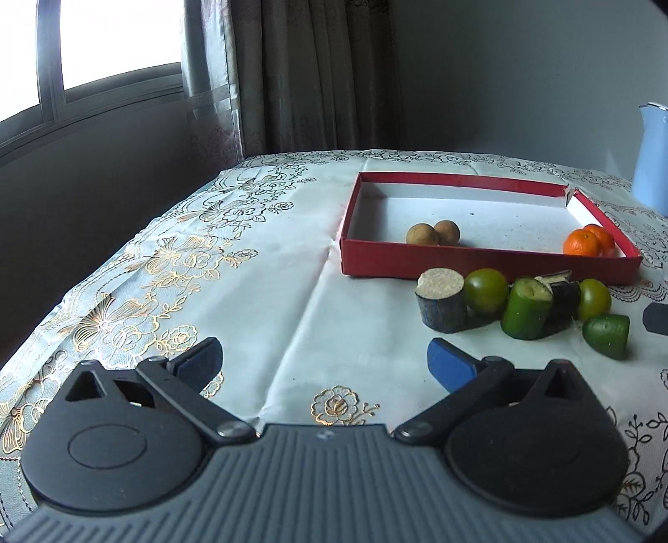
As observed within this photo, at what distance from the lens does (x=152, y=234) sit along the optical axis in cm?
37.5

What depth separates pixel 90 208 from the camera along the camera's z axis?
580 millimetres

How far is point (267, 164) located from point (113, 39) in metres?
0.586

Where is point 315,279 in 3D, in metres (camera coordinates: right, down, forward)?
(-0.008, 0.012, 0.263)

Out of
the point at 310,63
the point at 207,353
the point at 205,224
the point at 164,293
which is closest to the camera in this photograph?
the point at 207,353

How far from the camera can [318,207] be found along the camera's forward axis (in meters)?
0.389

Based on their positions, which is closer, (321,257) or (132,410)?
(132,410)

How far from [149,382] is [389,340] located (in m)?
0.153

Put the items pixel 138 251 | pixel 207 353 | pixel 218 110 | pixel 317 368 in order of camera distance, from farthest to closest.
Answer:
1. pixel 218 110
2. pixel 138 251
3. pixel 317 368
4. pixel 207 353

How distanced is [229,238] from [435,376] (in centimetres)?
27.7

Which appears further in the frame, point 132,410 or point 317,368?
point 317,368

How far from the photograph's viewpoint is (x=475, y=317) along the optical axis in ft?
0.671

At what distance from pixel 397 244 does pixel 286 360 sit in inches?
4.59

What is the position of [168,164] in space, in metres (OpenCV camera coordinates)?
(-0.413, -0.266, 0.719)

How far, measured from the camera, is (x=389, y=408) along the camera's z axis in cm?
15.0

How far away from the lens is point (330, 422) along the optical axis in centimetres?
14.8

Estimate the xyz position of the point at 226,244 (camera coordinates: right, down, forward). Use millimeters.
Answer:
(-107, -23, 327)

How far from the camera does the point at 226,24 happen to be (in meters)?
0.544

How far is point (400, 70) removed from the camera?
44.47 inches

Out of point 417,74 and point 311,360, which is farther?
point 417,74

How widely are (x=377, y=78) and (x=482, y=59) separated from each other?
45.0 cm

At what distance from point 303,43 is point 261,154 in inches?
14.21

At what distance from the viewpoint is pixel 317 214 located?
14.65 inches
